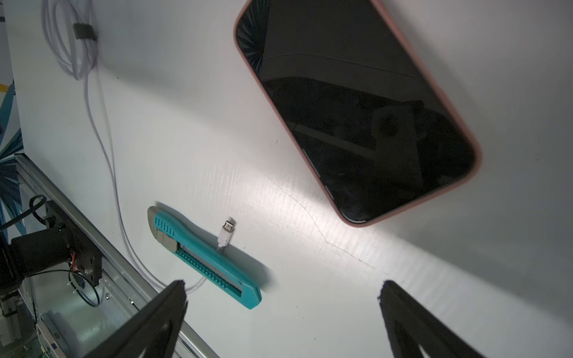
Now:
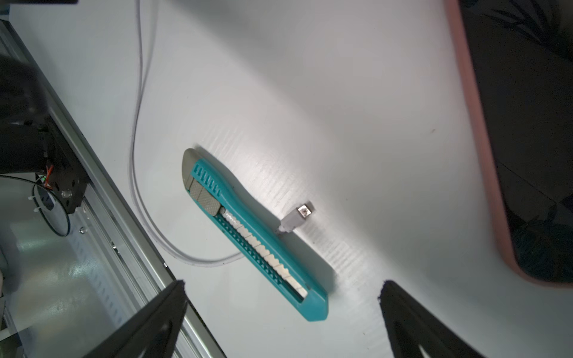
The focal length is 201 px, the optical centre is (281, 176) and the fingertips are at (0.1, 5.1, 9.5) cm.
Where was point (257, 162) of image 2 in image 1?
[190, 199]
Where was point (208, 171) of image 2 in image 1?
[164, 219]
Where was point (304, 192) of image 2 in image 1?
[224, 211]
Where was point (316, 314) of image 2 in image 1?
[252, 302]
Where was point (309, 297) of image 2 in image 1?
[244, 290]
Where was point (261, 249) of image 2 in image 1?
[210, 265]
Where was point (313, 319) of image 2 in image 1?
[252, 307]
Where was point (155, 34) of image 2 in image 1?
[109, 125]
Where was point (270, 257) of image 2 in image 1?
[216, 269]
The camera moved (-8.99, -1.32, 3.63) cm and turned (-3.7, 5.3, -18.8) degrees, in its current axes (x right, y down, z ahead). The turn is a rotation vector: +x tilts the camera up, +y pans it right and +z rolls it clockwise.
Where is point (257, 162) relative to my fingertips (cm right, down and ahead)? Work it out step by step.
Same point in image 1: (190, 199)
Lens distortion: small
Corrected for the turn = (190, 199) rotated by (3.7, -5.3, 18.8) degrees = (166, 152)
Parallax in x = 166 - 257 = -91 px
Pixels from centre = 166 - 281 = -115 px
Depth = (focal length * move right - pixels from centre * move ahead) / parallax = (201 * (-8.99) - (-115) * 3.63) / (-91) = (-1806.99 - (-417.45)) / (-91) = -1389.54 / (-91) = 15.3 cm
Right of the camera = (x - centre x) * depth / focal length = (257 - 281) * 15.3 / 201 = -1.8 cm
Down from the camera = (y - centre y) * depth / focal length = (162 - 176) * 15.3 / 201 = -1.1 cm
Offset = (right, down, depth) - fingertips = (-1.8, -1.1, 15.3) - (0.1, 5.1, 9.5) = (-1.9, -6.2, 5.8) cm
If I closed now, would that point be between the fingertips? no
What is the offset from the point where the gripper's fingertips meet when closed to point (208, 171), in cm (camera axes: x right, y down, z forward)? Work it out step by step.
Same point in image 1: (164, 219)
Lens distortion: small
Corrected for the turn = (164, 219) rotated by (3.7, -5.3, 18.8) degrees = (133, 163)
Parallax in x = 133 - 208 = -75 px
Pixels from centre = 133 - 281 = -148 px
Depth = (focal length * move right - pixels from centre * move ahead) / parallax = (201 * (-8.99) - (-148) * 3.63) / (-75) = (-1806.99 - (-537.24)) / (-75) = -1269.75 / (-75) = 16.9 cm
Right of the camera = (x - centre x) * depth / focal length = (208 - 281) * 16.9 / 201 = -6.1 cm
Down from the camera = (y - centre y) * depth / focal length = (171 - 176) * 16.9 / 201 = -0.4 cm
Offset = (right, down, depth) - fingertips = (-6.1, -0.4, 16.9) - (0.1, 5.1, 9.5) = (-6.2, -5.5, 7.4) cm
If I closed now, would that point be between the fingertips? no
